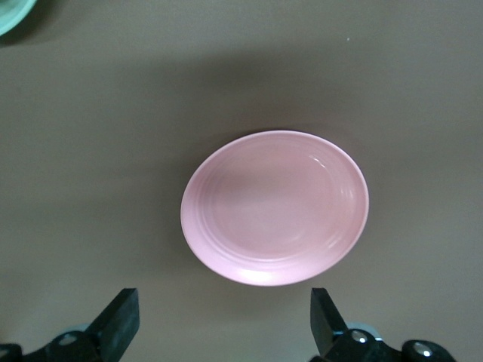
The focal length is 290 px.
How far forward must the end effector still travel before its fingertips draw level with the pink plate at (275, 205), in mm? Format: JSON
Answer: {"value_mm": 168}
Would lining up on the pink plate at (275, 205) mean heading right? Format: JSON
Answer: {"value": true}
